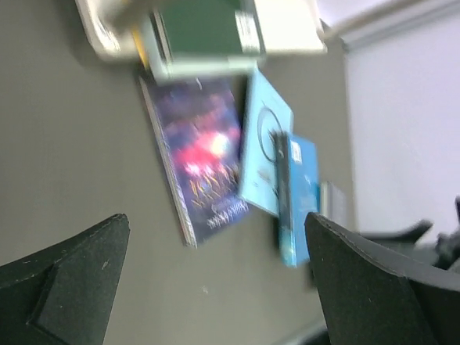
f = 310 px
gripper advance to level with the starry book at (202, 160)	7.7 in
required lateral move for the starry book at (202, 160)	left
